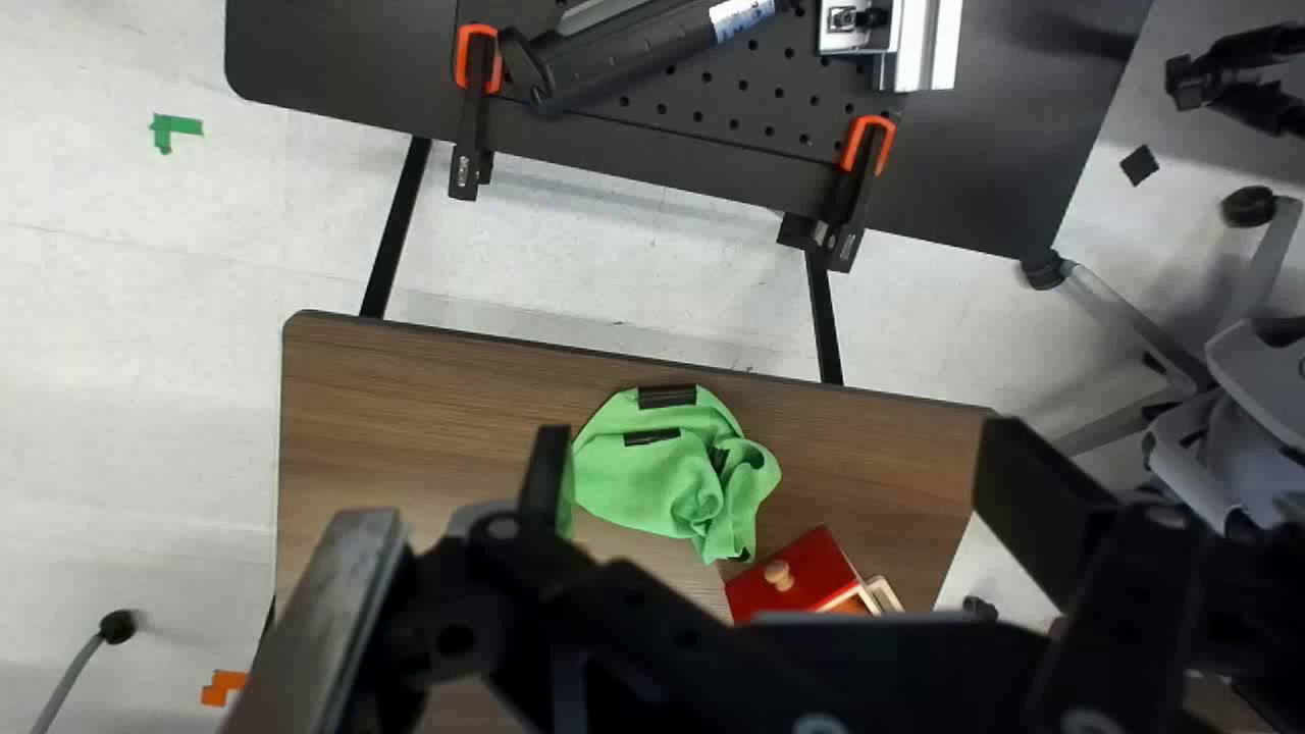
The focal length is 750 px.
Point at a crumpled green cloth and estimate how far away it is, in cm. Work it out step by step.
Position in the image: (663, 469)
Endpoints: (661, 536), (690, 383)
Size in pixels = √((690 - 661)² + (536 - 383)²) = 156 px
Real size ≈ 13.6 cm
Distance from the camera = focal length × real size / size in pixels = 750 × 13.6 / 156 = 65.4 cm
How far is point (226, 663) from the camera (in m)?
1.598
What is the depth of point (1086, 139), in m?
0.596
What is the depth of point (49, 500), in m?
1.410
